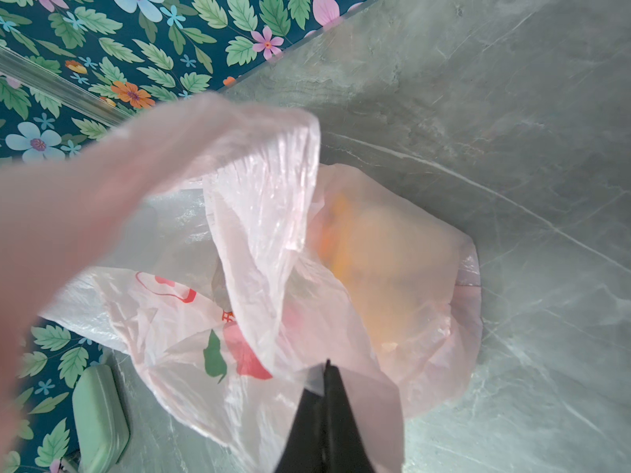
(1) Point to a pale green box, then give the depth in centimeters.
Solution: (100,413), 47.5 cm
(2) which of point (596,281) and point (258,69) does the camera see from farther away
Solution: point (258,69)
